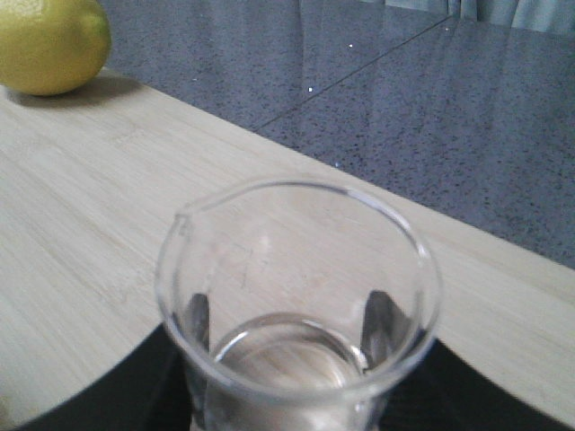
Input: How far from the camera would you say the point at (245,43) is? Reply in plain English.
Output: About 41.4 cm from the camera.
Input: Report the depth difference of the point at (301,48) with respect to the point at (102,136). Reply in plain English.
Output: 16.0 cm behind.
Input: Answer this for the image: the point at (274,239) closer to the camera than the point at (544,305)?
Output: yes
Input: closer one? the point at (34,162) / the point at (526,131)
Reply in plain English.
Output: That would be the point at (34,162).
